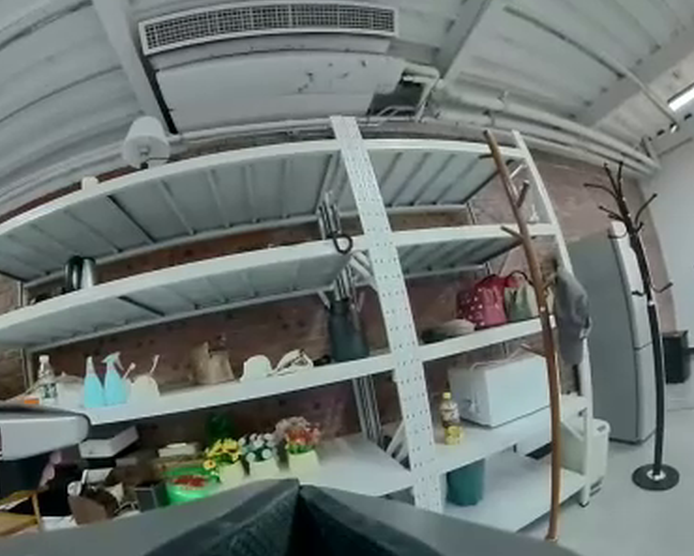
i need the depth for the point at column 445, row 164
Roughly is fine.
56 in.

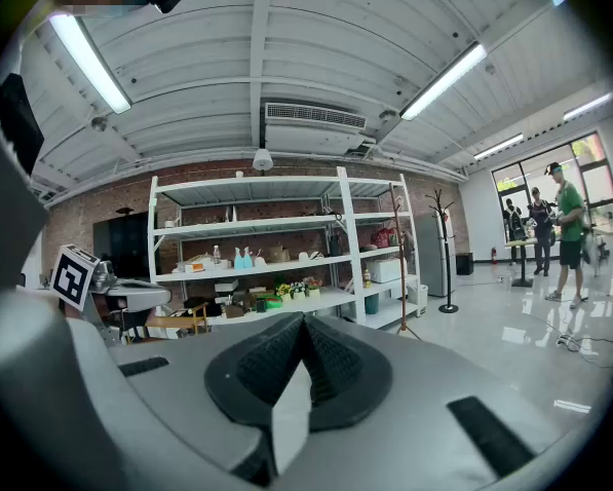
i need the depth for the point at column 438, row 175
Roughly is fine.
116 in.

